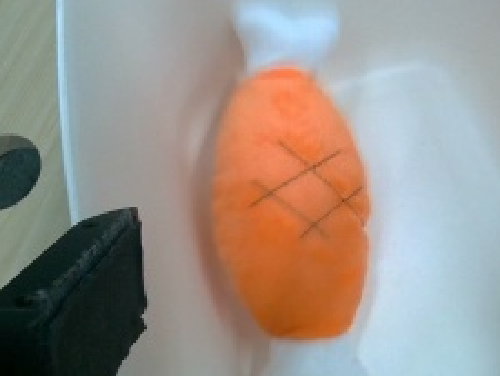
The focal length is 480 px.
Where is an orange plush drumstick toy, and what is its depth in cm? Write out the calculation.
Pixel: (290, 181)
Edge pixels: (214, 209), (367, 207)
Size in the image = √((367 - 214)² + (209 - 207)²) = 153 px
Actual size ≈ 7.0 cm
Depth = focal length × actual size / size in the image = 480 × 7.0 / 153 = 22.0 cm
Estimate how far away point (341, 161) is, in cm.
22.2
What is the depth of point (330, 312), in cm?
20.9
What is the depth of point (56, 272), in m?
0.07
